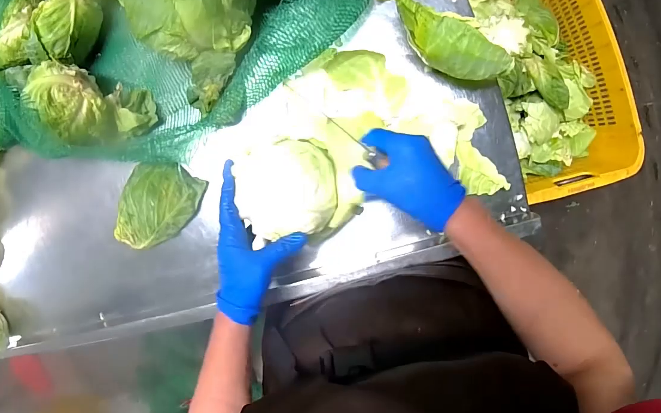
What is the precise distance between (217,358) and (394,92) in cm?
38.6

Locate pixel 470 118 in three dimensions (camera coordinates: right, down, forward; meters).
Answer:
(0.182, -0.119, 0.449)

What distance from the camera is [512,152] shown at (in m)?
0.464

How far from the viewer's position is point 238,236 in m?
0.384

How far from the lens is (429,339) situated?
0.322 meters

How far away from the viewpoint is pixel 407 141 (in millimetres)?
355

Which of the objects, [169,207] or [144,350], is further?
[144,350]

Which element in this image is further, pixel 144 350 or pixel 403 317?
pixel 144 350

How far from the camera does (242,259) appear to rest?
38.0cm

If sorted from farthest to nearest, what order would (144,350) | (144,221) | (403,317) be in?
(144,350)
(144,221)
(403,317)

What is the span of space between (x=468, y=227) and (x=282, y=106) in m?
0.288

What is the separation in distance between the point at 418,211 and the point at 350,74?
21.8 centimetres

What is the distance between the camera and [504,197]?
470 mm

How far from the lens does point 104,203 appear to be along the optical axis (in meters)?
0.524

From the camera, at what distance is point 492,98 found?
45.4 centimetres

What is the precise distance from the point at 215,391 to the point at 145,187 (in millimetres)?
287

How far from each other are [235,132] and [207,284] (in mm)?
227

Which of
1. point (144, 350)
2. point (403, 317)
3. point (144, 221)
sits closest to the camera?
point (403, 317)

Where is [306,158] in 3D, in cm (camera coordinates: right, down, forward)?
(-2.4, -4.9, 37.4)

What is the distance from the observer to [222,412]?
0.327m

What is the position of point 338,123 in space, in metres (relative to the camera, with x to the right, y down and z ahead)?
(0.010, -0.106, 0.460)

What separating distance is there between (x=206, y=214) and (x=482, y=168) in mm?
389
